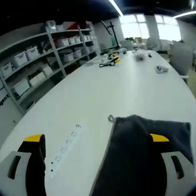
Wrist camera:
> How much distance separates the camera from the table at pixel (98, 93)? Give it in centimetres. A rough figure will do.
Approx. 52 cm
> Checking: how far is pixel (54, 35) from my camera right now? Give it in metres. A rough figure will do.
Approx. 1.89 m
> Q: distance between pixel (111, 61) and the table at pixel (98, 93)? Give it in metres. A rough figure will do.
Approx. 0.55 m
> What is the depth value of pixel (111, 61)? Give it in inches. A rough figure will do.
Approx. 35 in
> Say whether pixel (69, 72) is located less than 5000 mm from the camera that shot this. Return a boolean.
True
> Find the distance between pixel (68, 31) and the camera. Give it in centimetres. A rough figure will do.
Approx. 213 cm
